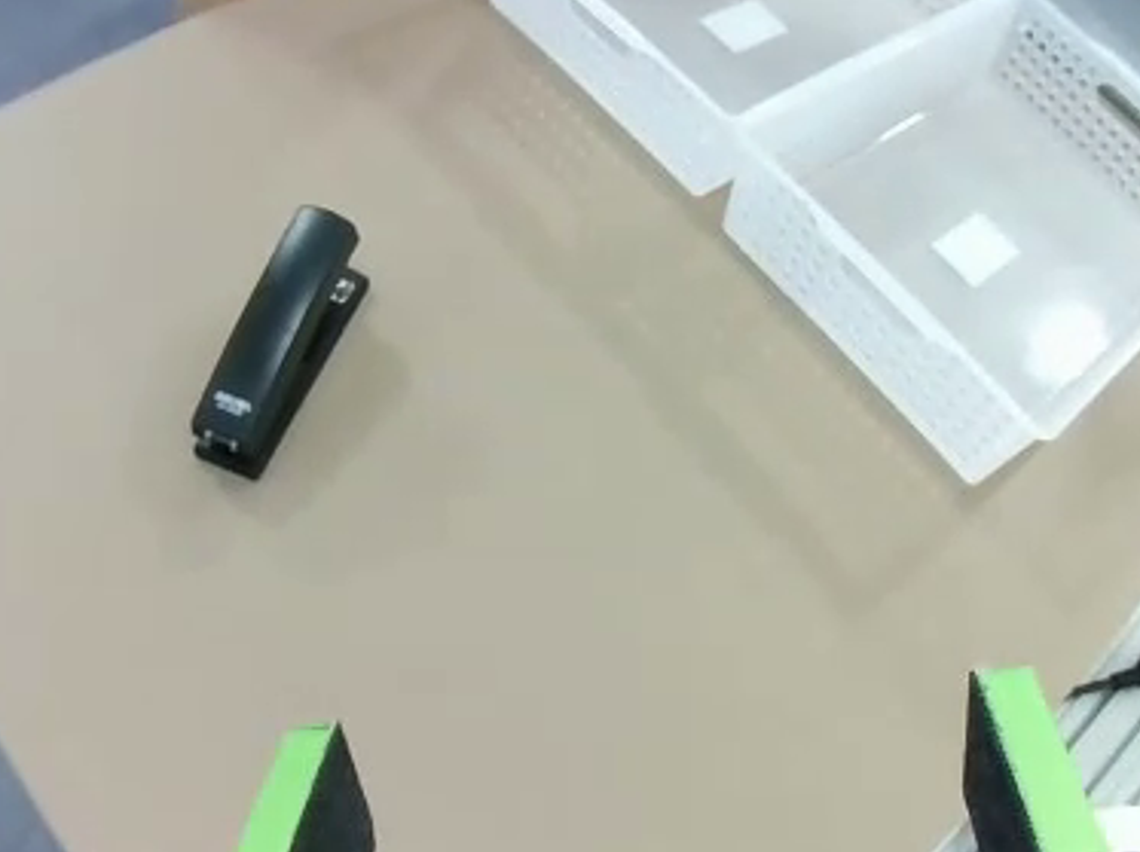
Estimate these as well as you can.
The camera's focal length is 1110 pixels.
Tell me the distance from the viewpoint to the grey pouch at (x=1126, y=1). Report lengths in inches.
Roughly 26.5 in.

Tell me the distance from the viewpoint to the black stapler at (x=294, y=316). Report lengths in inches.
Roughly 18.3 in.

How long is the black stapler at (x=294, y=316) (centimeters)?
close to 12.1 cm

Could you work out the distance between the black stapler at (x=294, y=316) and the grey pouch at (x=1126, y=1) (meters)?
Roughly 0.612 m.

